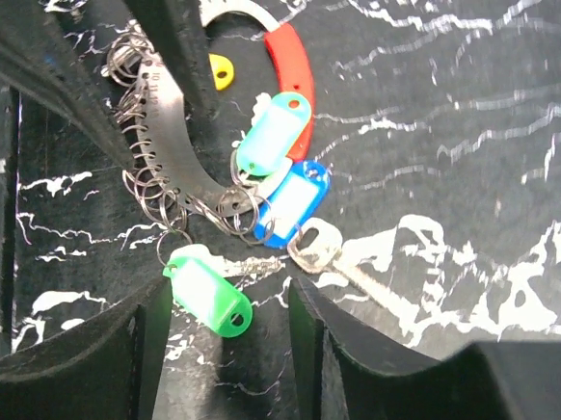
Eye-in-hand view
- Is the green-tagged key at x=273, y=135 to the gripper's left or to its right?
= right
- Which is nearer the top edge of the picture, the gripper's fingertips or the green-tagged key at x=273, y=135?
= the green-tagged key at x=273, y=135
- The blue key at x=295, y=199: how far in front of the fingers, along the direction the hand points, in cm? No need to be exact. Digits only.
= 6
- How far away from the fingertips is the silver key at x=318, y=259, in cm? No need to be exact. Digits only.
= 6
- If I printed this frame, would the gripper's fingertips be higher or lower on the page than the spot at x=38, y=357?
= higher
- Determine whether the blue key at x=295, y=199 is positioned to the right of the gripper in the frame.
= yep
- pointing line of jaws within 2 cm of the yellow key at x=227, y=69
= yep
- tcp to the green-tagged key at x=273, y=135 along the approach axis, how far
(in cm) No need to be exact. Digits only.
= 9
